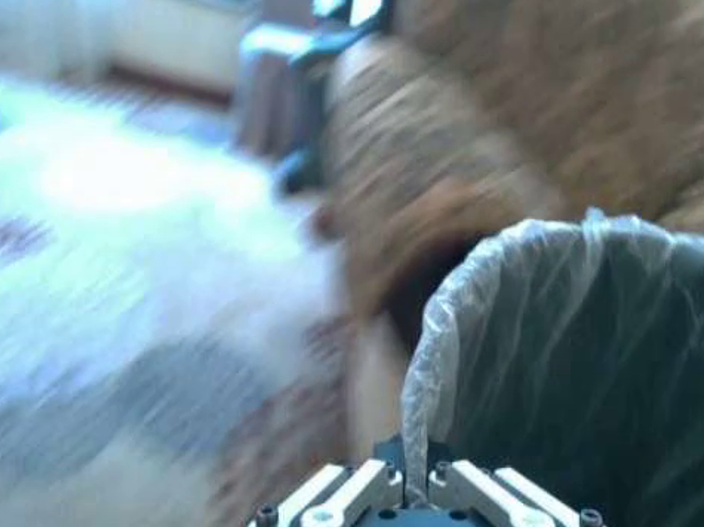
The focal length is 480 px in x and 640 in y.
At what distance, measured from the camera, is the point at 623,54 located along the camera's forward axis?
2.589 feet

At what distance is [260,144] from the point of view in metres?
1.673

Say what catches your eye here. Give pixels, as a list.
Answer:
- trash bin [678,424]

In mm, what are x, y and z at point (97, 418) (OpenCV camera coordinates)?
(-421, 193, 810)

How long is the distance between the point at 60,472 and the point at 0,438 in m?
0.093

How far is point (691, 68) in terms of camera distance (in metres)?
0.784

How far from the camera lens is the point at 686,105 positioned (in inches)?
30.73

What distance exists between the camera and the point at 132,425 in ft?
2.656

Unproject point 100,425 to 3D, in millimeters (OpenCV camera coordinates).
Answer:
(-414, 201, 806)

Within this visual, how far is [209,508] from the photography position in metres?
0.733

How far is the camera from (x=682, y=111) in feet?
2.560

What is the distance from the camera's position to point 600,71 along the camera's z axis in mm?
791
